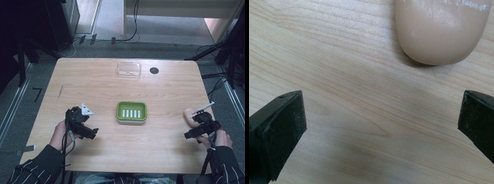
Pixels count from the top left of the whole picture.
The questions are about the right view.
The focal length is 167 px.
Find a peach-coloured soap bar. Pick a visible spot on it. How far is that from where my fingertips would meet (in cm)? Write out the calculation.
Where the fingertips would meet: pixel (385, 101), depth: about 11.2 cm
Peach-coloured soap bar: pixel (440, 30), depth: about 9.6 cm
Ahead = object depth - fingertip depth = 9.6 - 11.2 = -1.6 cm
Right of the fingertips: about 3.1 cm
Down from the fingertips: about -4.2 cm
Straight-line distance = sqrt(ahead^2 + right^2 + down^2) = sqrt((-1.6)^2 + 3.1^2 + (-4.2)^2) = 5.5 cm
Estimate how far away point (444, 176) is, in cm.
13.8
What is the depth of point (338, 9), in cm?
11.7
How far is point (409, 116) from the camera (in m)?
0.13
